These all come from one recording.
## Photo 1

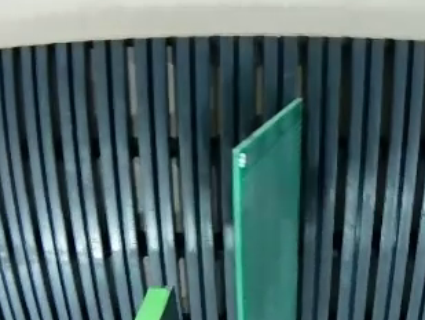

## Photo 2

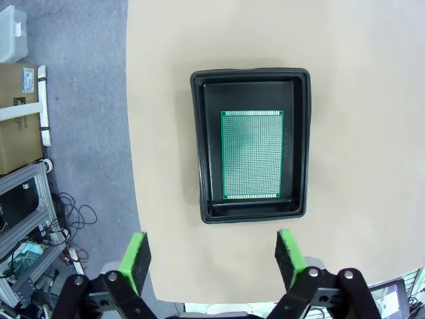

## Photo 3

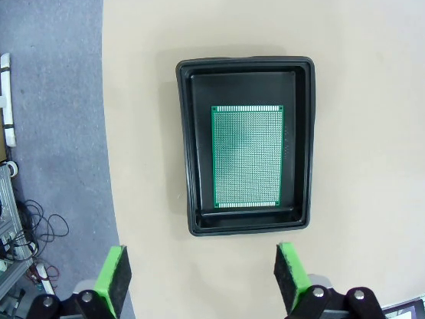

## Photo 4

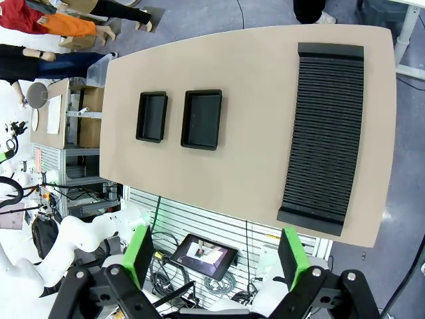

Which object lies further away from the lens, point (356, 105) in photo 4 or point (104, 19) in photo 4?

point (104, 19) in photo 4

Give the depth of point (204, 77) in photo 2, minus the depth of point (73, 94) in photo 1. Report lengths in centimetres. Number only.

7.0

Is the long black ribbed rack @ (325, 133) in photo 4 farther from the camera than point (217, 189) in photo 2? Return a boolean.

True

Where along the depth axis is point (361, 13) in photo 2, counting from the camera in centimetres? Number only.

24.6

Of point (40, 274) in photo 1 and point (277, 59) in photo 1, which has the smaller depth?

point (277, 59) in photo 1

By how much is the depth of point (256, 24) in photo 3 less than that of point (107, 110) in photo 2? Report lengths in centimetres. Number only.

87.4

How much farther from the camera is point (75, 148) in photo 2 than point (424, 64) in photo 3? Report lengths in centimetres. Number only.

94.1

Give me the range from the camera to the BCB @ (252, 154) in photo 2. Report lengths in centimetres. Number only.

30.9

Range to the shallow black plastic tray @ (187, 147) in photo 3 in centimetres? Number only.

27.7

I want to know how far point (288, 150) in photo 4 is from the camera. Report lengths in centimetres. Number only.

63.2

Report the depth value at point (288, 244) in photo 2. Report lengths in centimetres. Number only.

11.9

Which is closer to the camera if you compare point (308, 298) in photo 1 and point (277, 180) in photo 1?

point (277, 180) in photo 1

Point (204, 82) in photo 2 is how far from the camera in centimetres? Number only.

27.4

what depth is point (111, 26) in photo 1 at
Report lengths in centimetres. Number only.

19.8

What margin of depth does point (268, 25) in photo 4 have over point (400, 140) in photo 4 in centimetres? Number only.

34.4

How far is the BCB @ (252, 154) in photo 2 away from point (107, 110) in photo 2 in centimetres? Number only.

106.5

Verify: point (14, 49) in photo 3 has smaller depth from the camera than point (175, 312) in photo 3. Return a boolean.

False

